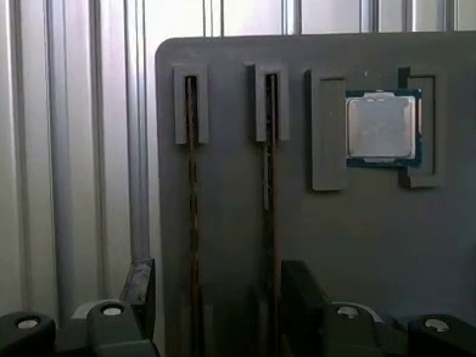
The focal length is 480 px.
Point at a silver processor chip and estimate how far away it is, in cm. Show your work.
Location: (382, 118)
Opposite edges: (347, 126), (418, 126)
Size in the image = 418 - 347 = 71 px
True size ≈ 3.2 cm
Depth = focal length * true size / size in the image = 480 * 3.2 / 71 = 21.6 cm
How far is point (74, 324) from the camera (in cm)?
10.8
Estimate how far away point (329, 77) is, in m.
0.225
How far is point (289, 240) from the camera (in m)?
0.239
